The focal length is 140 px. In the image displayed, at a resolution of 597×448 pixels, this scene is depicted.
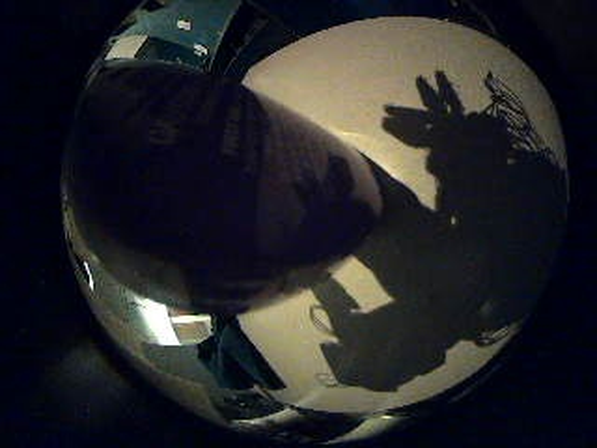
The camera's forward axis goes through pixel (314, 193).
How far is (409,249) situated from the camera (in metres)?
0.062

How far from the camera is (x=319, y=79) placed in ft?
0.422

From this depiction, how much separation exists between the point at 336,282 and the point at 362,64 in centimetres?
18.1

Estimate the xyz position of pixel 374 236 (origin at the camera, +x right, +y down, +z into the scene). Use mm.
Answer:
(34, 28, 76)

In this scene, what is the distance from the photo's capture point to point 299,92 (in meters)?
0.147

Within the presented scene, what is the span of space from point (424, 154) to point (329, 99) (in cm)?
9.3

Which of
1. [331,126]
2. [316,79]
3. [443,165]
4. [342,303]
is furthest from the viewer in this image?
[316,79]

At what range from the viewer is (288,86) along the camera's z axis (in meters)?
0.167

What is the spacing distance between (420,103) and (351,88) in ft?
0.193

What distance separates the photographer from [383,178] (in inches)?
3.06

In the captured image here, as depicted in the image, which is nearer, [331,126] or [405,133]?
[405,133]

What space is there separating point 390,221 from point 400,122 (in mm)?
61

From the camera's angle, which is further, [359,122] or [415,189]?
[359,122]

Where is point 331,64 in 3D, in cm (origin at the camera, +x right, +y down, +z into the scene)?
(1.6, -13.7, 12.2)

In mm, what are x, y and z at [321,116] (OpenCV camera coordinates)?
(5, -64, 117)

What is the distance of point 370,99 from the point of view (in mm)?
89

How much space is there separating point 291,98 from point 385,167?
145 mm

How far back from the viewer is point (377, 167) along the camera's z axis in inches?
3.18

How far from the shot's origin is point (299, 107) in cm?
14.1

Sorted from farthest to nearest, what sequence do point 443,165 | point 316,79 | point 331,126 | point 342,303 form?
point 316,79, point 331,126, point 342,303, point 443,165

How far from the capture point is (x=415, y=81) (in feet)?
0.222
